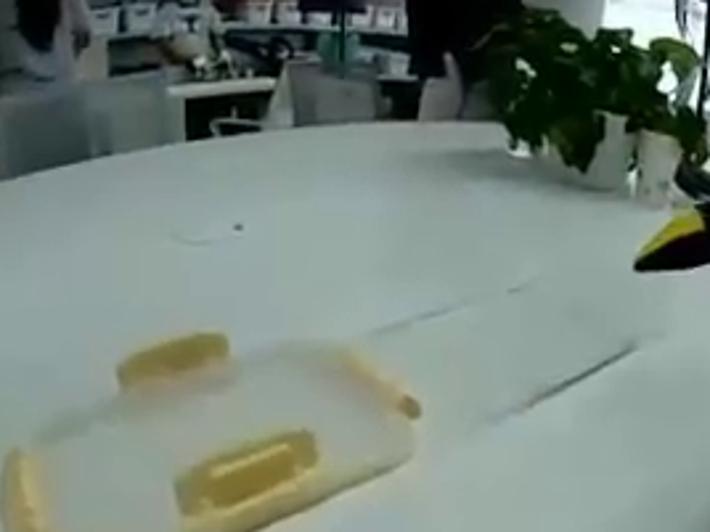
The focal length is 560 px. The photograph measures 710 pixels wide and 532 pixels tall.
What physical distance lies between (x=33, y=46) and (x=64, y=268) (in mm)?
2185

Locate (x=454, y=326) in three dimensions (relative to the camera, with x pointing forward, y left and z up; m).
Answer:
(0.348, -0.062, -0.038)

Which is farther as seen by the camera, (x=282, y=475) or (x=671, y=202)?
(x=671, y=202)

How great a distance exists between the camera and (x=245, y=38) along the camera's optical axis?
453.4 cm

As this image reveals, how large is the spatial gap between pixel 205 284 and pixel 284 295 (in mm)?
67

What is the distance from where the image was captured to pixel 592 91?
74.7 centimetres

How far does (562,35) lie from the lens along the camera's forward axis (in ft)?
2.566

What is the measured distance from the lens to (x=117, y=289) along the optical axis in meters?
0.413

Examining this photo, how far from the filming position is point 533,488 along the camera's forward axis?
217mm

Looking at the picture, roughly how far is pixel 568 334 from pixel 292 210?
0.327m

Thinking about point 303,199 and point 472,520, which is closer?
point 472,520

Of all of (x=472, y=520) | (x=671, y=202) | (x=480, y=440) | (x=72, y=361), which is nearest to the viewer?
(x=472, y=520)

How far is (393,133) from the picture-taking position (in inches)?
42.49

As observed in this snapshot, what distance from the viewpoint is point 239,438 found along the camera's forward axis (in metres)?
0.249

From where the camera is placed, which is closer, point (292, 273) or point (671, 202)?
point (292, 273)

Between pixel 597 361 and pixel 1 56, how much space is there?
8.561 feet

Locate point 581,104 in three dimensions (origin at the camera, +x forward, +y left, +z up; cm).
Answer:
(76.1, -32.4, 25.3)

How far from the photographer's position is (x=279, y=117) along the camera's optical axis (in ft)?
9.682

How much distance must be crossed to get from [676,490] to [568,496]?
5.6 cm

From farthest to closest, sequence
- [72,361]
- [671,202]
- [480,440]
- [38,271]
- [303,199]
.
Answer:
[671,202]
[303,199]
[38,271]
[72,361]
[480,440]

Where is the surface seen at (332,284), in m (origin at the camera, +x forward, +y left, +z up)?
(0.406, 0.016, -0.013)

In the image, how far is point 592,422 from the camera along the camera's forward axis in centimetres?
25.9

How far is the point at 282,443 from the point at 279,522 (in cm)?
3.2
